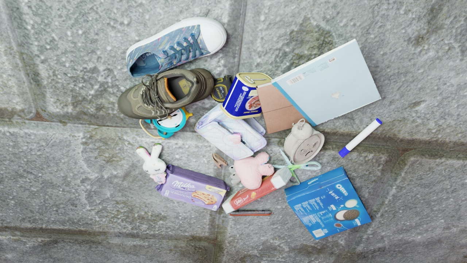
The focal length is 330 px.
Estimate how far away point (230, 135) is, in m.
0.837
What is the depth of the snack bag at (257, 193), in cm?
98.5
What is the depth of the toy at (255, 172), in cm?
93.7
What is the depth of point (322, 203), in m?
1.032
